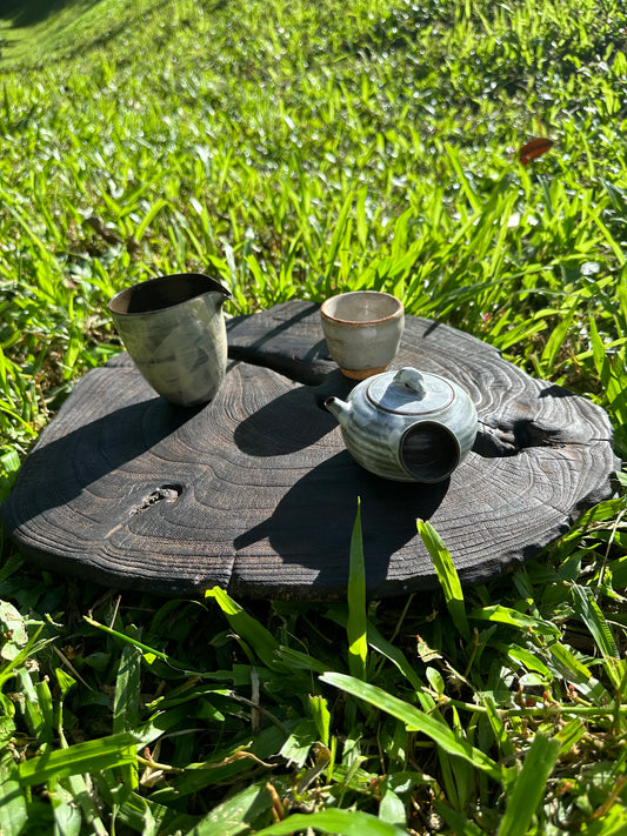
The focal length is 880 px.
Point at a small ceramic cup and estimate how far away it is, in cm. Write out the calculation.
Pixel: (175, 334)
Edges: (153, 279), (202, 402)
Apparent size = √((202 − 153)² + (402 − 279)²) = 132 px
True size ≈ 10.2 cm
Depth = focal length × true size / apparent size = 880 × 10.2 / 132 = 68.0 cm
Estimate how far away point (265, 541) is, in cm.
57.3
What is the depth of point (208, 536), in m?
0.582
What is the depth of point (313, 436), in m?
0.657
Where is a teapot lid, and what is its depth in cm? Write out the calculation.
Pixel: (409, 392)
Edges: (366, 389), (454, 394)
Apparent size = √((454 − 366)² + (394 − 389)²) = 88 px
True size ≈ 5.9 cm
Depth = focal length × true size / apparent size = 880 × 5.9 / 88 = 59.0 cm
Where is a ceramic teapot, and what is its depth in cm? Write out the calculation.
Pixel: (407, 425)
Edges: (326, 407), (475, 434)
Apparent size = √((475 − 326)² + (434 − 407)²) = 151 px
True size ≈ 10.0 cm
Depth = focal length × true size / apparent size = 880 × 10.0 / 151 = 58.3 cm
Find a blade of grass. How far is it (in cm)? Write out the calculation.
Pixel: (358, 603)
Edges: (358, 500), (358, 679)
Apparent size = 679 − 500 = 179 px
True size ≈ 10.8 cm
Depth = focal length × true size / apparent size = 880 × 10.8 / 179 = 53.1 cm
